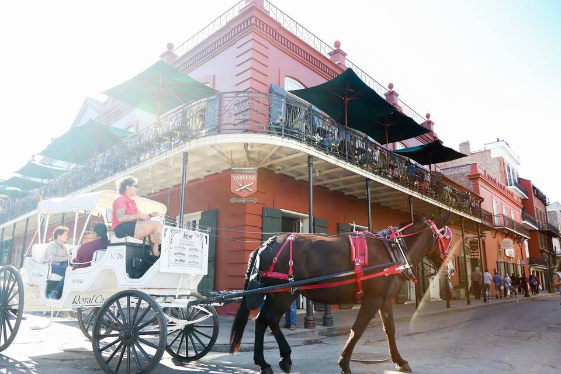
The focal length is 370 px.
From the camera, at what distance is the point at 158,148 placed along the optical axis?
1033cm

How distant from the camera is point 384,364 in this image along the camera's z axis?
5.04 m

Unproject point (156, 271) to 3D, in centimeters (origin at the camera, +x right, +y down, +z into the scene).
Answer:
(-157, 107, 472)

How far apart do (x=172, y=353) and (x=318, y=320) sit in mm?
5317

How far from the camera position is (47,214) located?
597 cm

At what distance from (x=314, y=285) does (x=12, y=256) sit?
26.6 m

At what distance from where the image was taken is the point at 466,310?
579 inches

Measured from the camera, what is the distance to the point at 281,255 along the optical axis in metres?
4.75

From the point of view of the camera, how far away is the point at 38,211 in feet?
19.7

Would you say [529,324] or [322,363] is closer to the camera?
[322,363]

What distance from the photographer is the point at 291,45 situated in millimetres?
12672

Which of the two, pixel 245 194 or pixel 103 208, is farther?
pixel 245 194

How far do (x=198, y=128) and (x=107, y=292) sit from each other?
4.72 m

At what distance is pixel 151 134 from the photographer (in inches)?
421

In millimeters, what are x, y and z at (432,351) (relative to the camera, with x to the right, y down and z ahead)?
(2455, 2653, 6031)

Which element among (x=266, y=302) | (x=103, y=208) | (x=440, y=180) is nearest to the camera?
(x=266, y=302)

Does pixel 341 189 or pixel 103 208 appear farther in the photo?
pixel 341 189

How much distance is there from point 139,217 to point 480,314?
12.7 m

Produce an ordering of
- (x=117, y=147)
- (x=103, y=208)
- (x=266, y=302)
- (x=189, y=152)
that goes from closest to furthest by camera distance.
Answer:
(x=266, y=302)
(x=103, y=208)
(x=189, y=152)
(x=117, y=147)

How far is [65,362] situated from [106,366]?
1.55 metres

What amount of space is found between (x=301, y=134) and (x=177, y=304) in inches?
216

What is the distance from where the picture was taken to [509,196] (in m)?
31.9

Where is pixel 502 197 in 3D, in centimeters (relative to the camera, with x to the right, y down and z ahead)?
(1788, 82, 3016)
